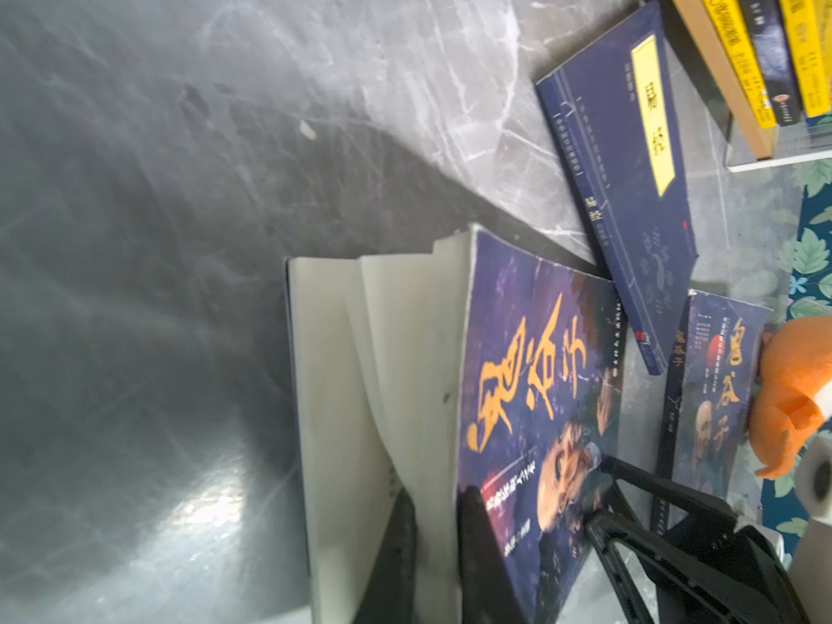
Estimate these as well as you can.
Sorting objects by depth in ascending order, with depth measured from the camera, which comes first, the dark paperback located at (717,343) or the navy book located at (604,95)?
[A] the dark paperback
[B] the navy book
B
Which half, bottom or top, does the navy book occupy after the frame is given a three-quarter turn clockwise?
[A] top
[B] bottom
A
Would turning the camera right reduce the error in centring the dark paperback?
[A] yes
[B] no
A
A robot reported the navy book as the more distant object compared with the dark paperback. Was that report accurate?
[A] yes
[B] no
B
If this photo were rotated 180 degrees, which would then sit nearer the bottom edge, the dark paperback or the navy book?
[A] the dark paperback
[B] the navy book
B
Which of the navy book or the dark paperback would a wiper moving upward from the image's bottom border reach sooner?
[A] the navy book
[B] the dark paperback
B
